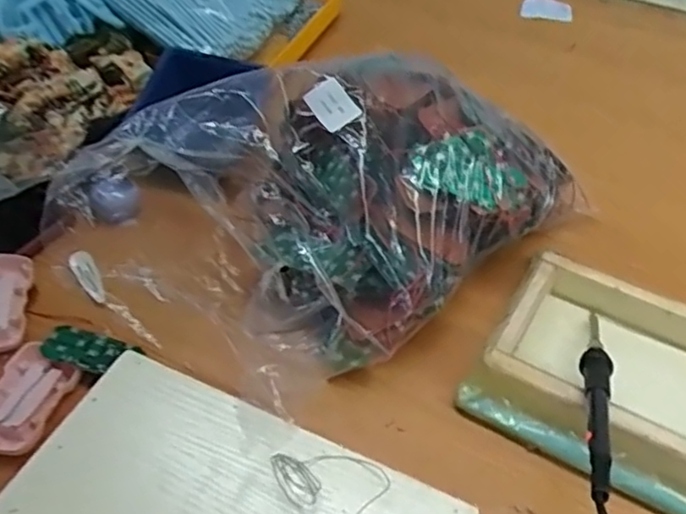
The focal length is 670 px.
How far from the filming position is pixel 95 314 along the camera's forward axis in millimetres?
569

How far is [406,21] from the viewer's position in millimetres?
1008

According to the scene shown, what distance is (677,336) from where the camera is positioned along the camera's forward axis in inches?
20.96

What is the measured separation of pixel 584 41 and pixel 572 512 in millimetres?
647

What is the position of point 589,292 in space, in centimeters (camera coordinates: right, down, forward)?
(20.3, 3.0, 55.2)

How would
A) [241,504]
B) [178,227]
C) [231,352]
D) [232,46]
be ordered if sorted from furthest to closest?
[232,46]
[178,227]
[231,352]
[241,504]

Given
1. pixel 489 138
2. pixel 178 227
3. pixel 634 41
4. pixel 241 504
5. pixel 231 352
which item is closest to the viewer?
pixel 241 504

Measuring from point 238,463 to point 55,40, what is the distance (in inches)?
21.02

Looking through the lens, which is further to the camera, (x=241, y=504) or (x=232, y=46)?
(x=232, y=46)

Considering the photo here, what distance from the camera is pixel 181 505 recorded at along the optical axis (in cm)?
41.1

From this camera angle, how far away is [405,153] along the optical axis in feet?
1.750

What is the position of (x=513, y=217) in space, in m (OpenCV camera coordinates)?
(0.143, -0.033, 0.566)

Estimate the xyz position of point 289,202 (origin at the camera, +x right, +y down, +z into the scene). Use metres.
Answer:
(-0.043, -0.044, 0.539)

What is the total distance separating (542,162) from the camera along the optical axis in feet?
1.968

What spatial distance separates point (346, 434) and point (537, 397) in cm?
14.2

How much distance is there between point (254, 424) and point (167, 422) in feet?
0.187

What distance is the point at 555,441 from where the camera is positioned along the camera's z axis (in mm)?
486

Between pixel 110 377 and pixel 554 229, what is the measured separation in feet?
1.337

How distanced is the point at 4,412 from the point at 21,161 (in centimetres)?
26.6

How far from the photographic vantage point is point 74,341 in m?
0.527

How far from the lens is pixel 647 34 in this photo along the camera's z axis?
0.914m

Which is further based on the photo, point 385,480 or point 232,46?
point 232,46
